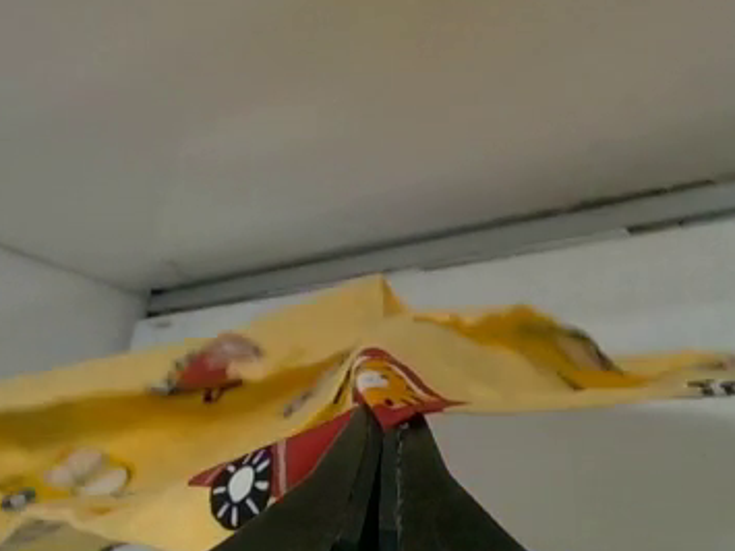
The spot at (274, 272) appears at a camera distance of 33 inches.
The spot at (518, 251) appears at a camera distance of 26 inches.
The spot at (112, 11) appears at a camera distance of 19 inches.
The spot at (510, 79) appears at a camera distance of 20 inches.
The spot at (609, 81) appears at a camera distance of 19 inches.
